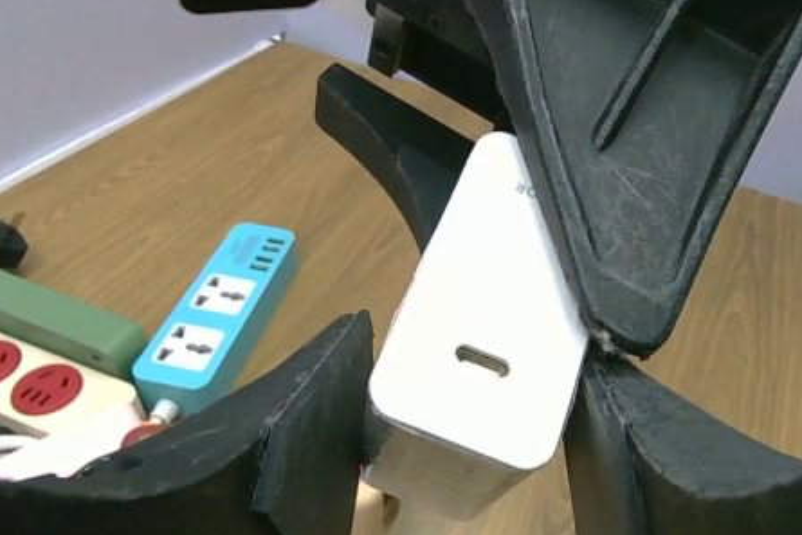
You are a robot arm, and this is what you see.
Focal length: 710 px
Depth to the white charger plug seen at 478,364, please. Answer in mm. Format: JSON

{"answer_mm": 127}

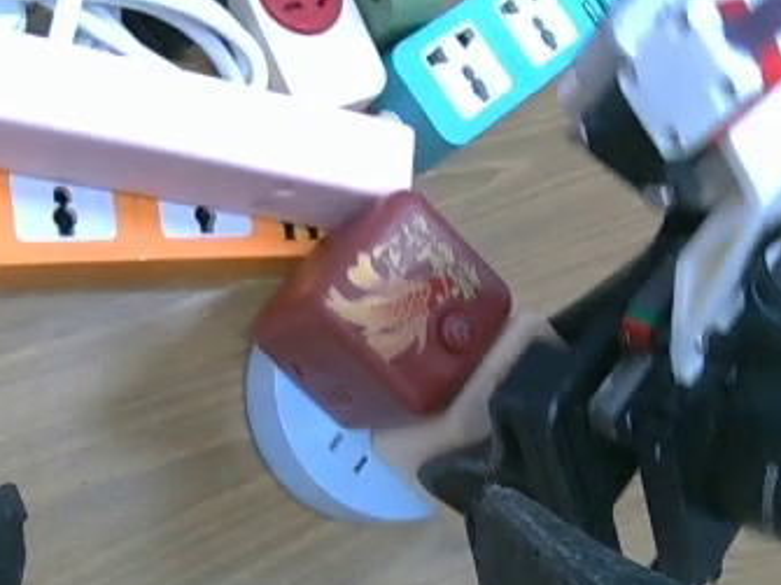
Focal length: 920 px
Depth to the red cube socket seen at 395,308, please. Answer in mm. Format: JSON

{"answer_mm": 281}

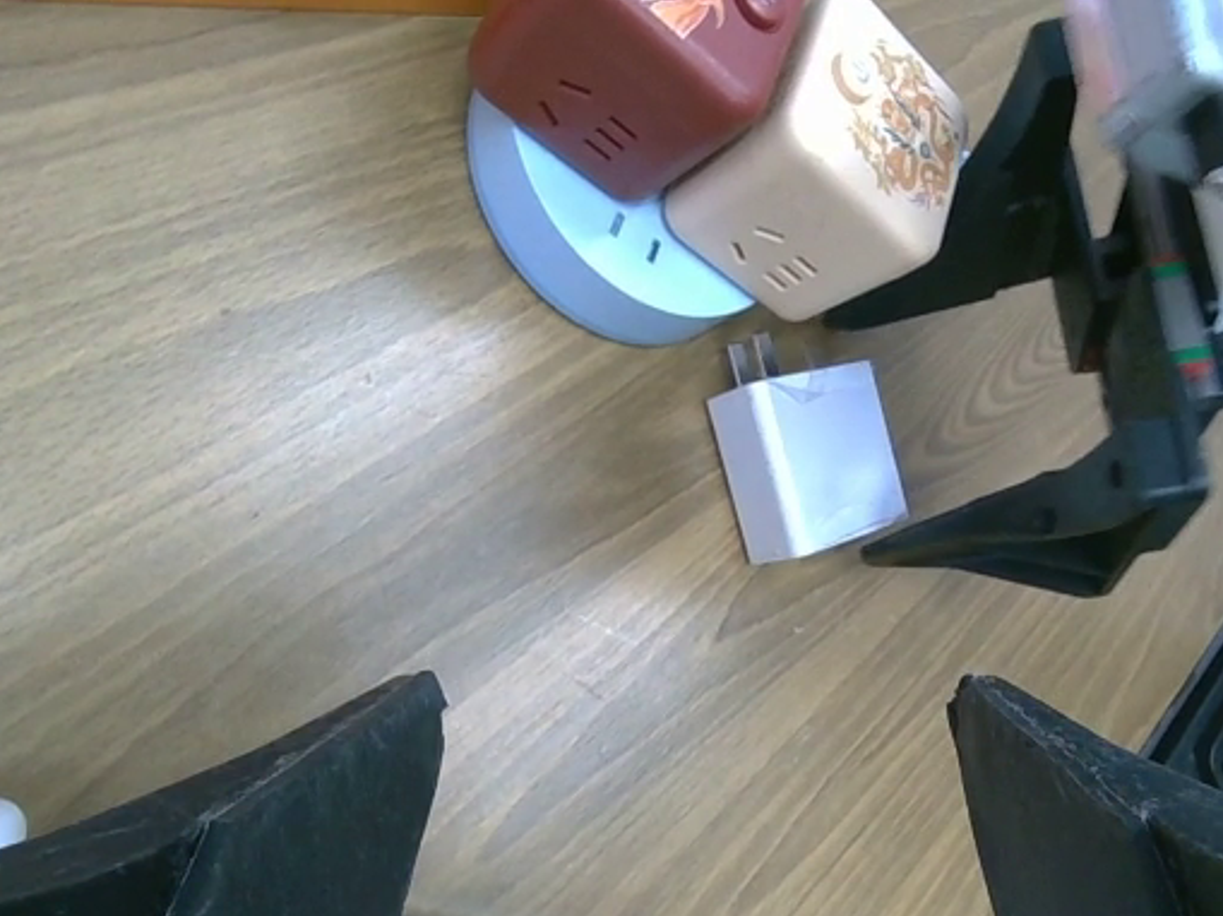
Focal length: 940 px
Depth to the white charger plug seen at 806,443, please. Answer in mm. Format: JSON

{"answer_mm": 294}

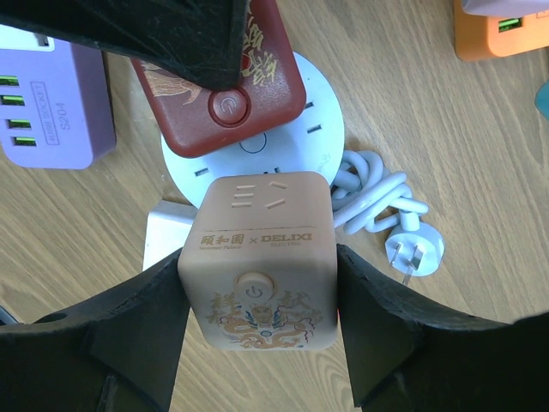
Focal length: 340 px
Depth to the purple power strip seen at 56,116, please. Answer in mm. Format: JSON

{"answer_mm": 177}

